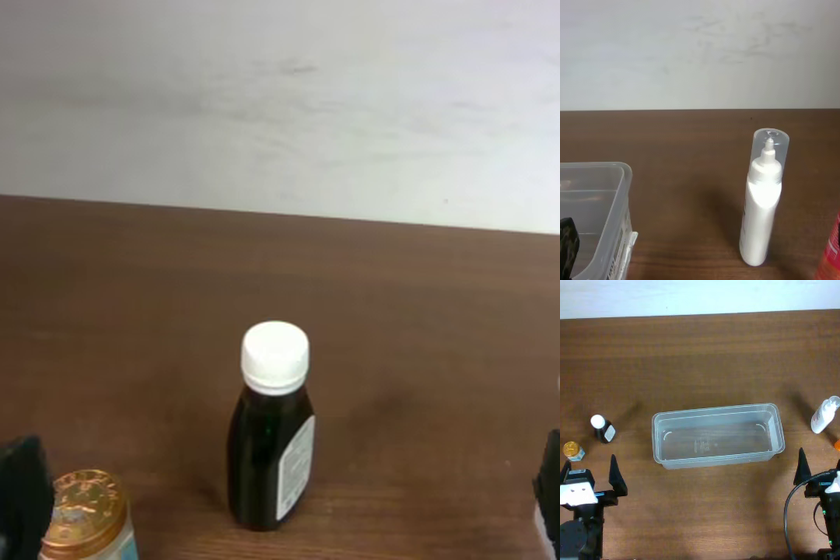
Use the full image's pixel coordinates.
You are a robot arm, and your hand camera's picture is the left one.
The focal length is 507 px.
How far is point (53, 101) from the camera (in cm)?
56.7
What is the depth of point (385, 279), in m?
0.50
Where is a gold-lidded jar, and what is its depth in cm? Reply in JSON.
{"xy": [89, 519], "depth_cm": 20.9}
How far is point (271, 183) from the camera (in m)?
0.60
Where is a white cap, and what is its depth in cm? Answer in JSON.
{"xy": [275, 358], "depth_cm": 21.6}
